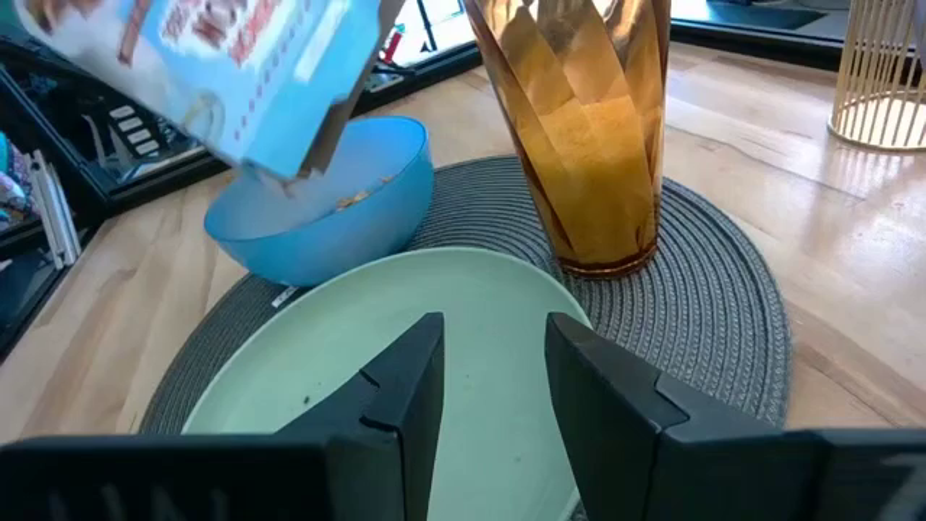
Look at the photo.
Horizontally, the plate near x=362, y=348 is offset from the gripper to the left.
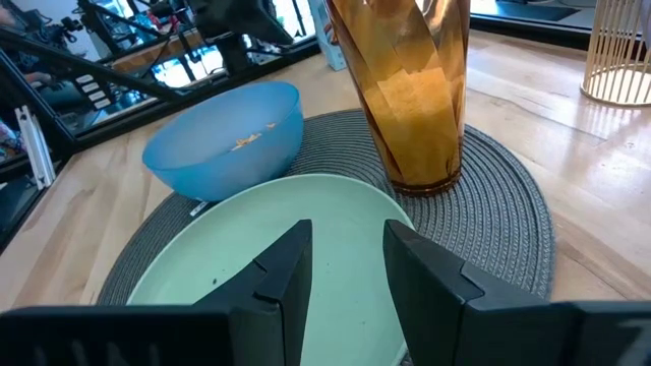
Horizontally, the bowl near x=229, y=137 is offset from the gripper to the left.
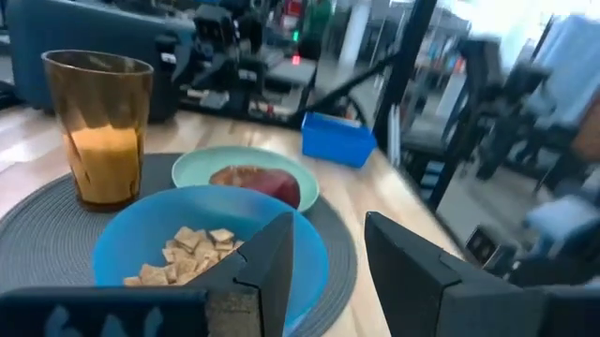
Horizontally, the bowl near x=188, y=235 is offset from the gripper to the left.
